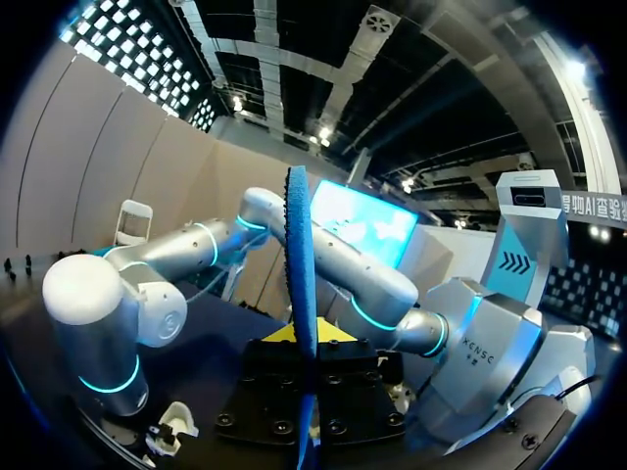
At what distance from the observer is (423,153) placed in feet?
17.77

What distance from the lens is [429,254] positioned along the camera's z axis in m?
2.43

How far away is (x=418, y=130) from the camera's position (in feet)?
15.10

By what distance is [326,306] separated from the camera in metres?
2.26

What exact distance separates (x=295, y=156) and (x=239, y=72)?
13.817 ft

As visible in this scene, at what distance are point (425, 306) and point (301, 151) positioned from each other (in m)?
8.57

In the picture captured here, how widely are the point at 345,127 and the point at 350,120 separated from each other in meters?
0.46

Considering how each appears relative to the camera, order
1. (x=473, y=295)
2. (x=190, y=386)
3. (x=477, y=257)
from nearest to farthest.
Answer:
(x=473, y=295) → (x=190, y=386) → (x=477, y=257)

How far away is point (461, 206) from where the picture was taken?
6.14 m

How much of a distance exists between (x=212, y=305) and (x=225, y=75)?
24.613ft

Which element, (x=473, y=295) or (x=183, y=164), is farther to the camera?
(x=183, y=164)

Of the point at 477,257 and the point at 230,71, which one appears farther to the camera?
the point at 230,71

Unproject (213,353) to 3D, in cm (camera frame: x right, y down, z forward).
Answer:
(-36.4, 42.1, 61.8)

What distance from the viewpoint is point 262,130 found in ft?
25.68

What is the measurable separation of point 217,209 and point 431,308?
8.107 feet

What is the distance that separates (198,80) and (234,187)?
657.8 centimetres

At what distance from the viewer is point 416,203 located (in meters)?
7.74

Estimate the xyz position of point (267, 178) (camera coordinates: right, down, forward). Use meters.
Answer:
(-0.523, -0.732, 2.364)

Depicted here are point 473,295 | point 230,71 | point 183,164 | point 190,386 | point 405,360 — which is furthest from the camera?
point 230,71

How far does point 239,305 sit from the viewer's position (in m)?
2.37

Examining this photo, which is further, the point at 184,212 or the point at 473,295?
the point at 184,212

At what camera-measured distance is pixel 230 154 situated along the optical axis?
235.7cm

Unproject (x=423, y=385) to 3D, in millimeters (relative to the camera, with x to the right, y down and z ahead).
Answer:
(305, 396, 399)
